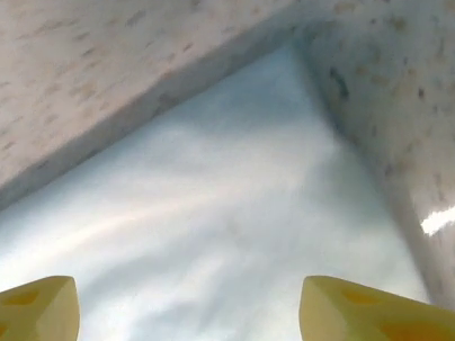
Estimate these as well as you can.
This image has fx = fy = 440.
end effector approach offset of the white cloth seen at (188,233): 44 mm
